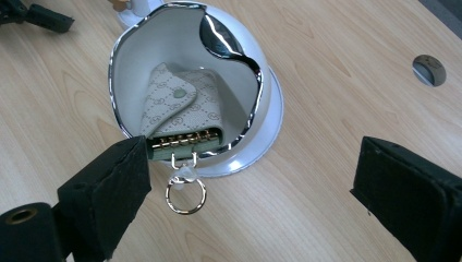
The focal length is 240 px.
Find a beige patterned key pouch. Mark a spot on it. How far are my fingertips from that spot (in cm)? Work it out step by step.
Where the fingertips would meet: pixel (249, 144), depth ≈ 11.2 cm
Beige patterned key pouch: pixel (182, 124), depth ≈ 17.1 cm
Ahead = object depth - fingertip depth = 17.1 - 11.2 = 5.9 cm
Right of the fingertips ≈ -4.3 cm
Down from the fingertips ≈ -1.1 cm
Total distance = √(ahead² + right² + down²) = √(5.9² + (-4.3)² + (-1.1)²) = 7.4 cm
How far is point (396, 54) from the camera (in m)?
0.327
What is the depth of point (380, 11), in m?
0.346
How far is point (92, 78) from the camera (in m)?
0.270
